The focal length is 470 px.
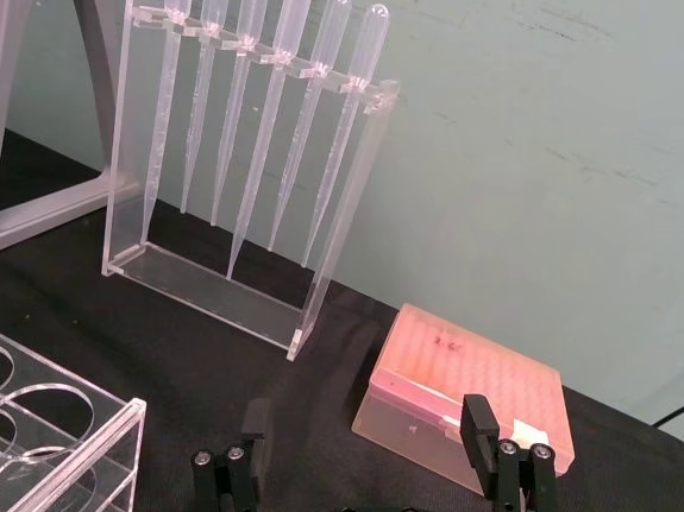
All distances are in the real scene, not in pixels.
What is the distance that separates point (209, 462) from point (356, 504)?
0.475 feet

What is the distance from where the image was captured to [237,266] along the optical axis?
0.396m

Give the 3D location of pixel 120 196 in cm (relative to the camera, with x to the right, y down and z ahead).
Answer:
(-15.1, -4.1, 31.6)

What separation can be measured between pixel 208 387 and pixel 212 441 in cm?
3.7

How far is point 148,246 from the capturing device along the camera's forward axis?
36.3cm

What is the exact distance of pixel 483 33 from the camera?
578 mm

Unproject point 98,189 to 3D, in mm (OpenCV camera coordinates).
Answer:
(-215, -59, 407)

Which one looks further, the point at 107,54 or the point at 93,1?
the point at 107,54

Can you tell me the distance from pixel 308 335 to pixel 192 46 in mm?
564

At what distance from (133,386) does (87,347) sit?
0.041m

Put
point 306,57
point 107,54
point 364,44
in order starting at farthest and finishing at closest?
point 306,57 > point 107,54 > point 364,44

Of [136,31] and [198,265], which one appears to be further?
[198,265]

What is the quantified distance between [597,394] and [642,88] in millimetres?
452

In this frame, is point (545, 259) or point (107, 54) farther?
point (545, 259)

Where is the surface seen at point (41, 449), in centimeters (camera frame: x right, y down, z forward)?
(-11.4, 7.4, 17.3)

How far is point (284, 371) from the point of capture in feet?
1.018

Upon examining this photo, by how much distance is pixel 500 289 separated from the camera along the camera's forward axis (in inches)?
28.06

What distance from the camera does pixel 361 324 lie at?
14.76 inches

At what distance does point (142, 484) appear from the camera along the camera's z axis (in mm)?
220

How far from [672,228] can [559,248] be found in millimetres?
133

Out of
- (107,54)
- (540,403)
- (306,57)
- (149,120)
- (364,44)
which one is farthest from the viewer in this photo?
(306,57)

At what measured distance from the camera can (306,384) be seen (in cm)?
30.7

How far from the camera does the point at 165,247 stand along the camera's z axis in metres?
0.385
